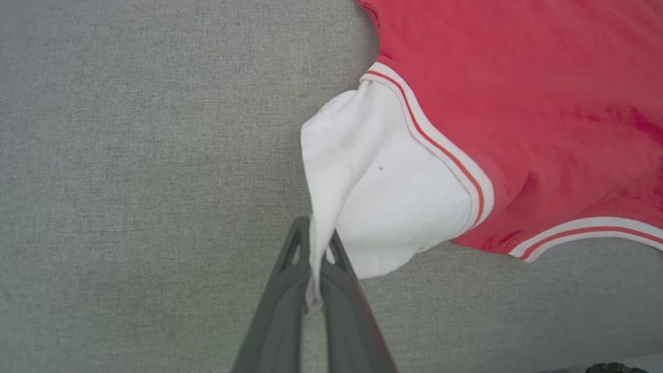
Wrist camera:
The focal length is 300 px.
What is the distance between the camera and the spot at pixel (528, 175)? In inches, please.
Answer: 7.2 in from the camera.
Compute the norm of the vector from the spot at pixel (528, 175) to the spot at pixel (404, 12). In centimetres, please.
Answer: My estimate is 14.6 cm.
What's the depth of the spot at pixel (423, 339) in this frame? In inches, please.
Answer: The camera is 7.1 in from the spot at pixel (423, 339).
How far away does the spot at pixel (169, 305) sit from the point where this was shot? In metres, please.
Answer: That's 0.171 m.
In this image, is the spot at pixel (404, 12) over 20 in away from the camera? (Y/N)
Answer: N
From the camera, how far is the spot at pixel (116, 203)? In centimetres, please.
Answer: Estimated at 17.5 cm.
